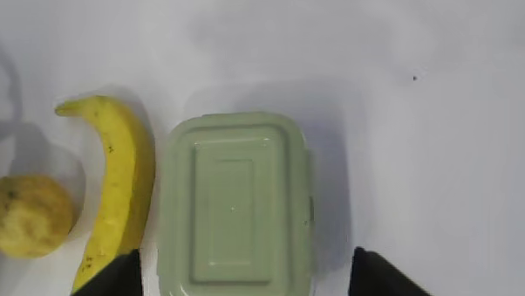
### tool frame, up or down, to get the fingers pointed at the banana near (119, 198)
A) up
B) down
B)

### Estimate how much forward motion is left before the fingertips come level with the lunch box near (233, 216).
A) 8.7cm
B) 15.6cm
B)

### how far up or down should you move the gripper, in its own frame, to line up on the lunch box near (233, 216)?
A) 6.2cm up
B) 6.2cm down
B)

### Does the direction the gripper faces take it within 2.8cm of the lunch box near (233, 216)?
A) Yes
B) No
B)

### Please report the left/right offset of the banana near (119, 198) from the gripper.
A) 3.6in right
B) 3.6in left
B)

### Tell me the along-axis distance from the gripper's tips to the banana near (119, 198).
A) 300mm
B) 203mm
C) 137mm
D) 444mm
B)

